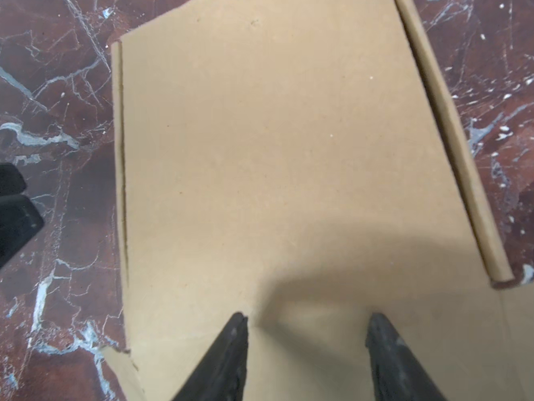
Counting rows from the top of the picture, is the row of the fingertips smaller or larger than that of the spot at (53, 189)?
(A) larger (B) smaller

(A) larger

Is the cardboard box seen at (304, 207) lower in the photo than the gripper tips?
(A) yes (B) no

(B) no

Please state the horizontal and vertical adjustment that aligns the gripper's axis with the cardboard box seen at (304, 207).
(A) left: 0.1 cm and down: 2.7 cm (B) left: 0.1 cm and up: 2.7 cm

(B) left: 0.1 cm and up: 2.7 cm

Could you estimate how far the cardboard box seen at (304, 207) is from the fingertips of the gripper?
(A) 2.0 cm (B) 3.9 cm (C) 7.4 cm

(B) 3.9 cm

